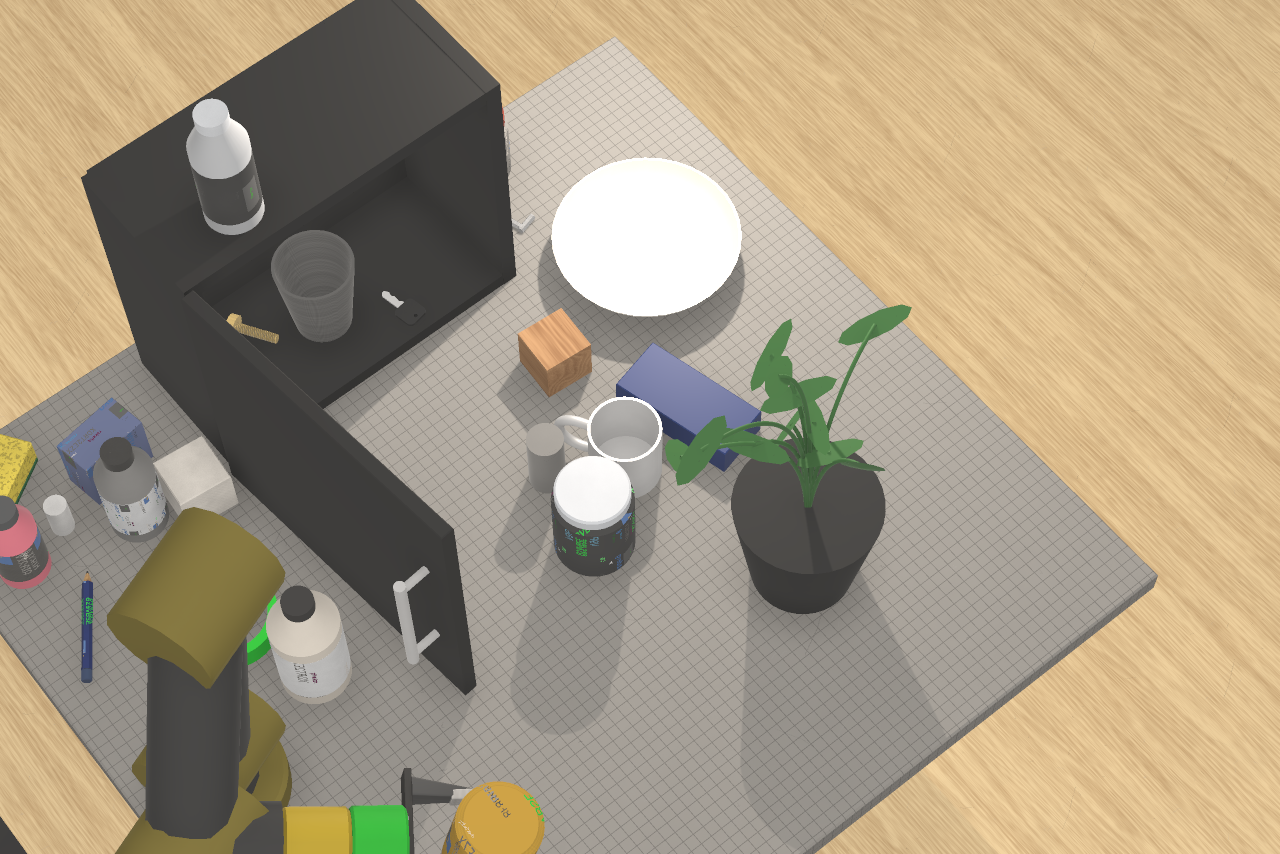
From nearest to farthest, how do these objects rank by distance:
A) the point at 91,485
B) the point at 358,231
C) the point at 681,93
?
the point at 91,485, the point at 358,231, the point at 681,93

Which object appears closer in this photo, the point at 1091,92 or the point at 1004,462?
the point at 1004,462

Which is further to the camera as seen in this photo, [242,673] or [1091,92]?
[1091,92]

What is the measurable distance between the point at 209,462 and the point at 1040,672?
0.809m

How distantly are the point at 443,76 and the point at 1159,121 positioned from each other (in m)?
1.722

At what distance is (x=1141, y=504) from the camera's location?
138.31 inches

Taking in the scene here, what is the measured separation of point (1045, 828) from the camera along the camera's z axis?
328.6cm

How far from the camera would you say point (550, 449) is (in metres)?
2.474

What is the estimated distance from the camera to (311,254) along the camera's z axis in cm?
257.5

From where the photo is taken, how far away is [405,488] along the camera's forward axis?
7.137 feet

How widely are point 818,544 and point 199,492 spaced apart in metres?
0.589

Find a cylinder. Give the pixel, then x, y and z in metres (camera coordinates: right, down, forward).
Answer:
(544, 455), at (-0.090, 0.027, 2.471)

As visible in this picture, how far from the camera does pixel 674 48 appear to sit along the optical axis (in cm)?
389.6

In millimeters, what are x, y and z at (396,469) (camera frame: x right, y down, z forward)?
(-237, 41, 2549)

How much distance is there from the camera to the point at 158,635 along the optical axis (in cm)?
193.0

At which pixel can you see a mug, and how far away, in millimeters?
(622, 438), 2560 millimeters

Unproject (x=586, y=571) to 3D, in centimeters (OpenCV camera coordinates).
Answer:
(-5.1, 13.6, 247.6)

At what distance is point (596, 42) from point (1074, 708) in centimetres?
124.4

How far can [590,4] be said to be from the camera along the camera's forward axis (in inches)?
155.05
